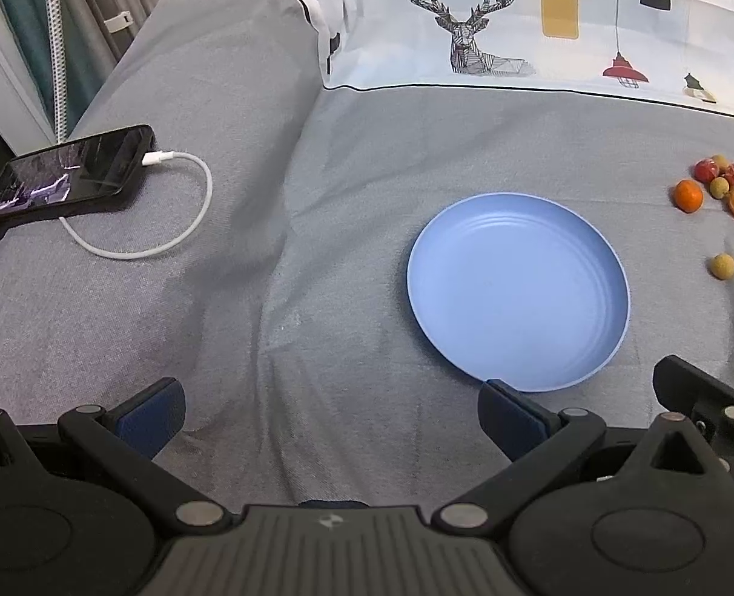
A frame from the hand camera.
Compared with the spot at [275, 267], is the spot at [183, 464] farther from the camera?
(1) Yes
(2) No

(2) No

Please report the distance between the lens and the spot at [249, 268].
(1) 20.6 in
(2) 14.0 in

(2) 14.0 in

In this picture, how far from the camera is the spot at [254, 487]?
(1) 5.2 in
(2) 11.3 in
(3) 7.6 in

(2) 11.3 in

